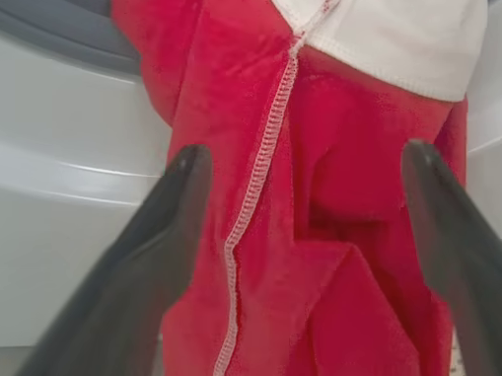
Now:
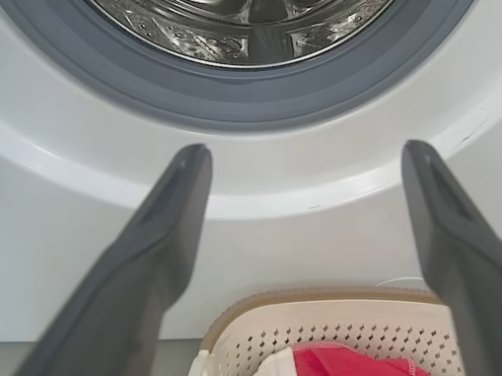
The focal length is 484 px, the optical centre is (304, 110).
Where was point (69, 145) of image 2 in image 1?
out of view
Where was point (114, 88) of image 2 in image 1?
[1, 10]
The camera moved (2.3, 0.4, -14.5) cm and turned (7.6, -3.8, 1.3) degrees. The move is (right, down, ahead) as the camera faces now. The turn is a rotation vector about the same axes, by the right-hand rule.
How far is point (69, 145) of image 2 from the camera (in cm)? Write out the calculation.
In image 1: out of view, so can't triangulate
Depth ~ 39.7 cm
